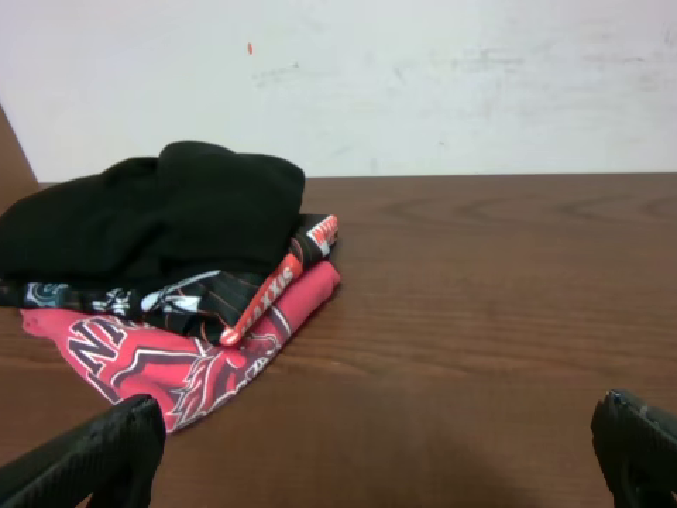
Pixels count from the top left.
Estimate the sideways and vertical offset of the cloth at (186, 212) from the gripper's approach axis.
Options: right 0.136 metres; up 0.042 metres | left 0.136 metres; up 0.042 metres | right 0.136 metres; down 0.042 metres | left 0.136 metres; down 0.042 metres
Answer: left 0.136 metres; down 0.042 metres
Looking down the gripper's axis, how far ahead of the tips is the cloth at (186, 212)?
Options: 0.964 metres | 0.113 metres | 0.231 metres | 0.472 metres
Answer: 0.231 metres
